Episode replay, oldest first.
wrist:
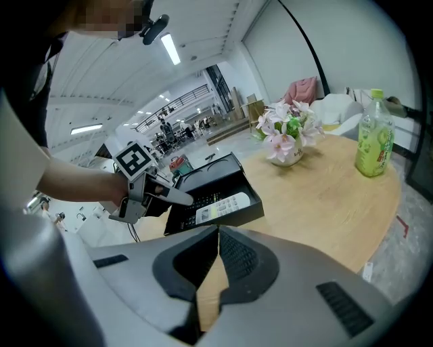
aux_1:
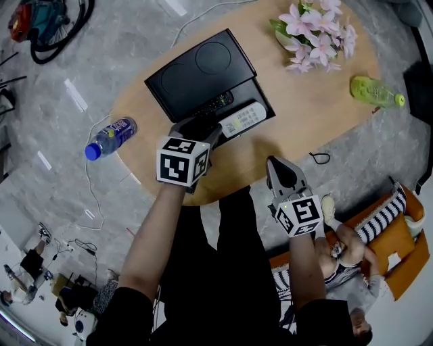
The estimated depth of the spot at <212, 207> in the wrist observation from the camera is 0.234 m.
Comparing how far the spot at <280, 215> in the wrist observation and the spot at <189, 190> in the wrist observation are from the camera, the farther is the spot at <189, 190> in the wrist observation.
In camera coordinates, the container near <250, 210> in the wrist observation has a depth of 0.192 m.
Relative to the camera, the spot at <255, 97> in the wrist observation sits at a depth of 2.552 m.
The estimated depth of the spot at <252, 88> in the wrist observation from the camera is 2.455 m.
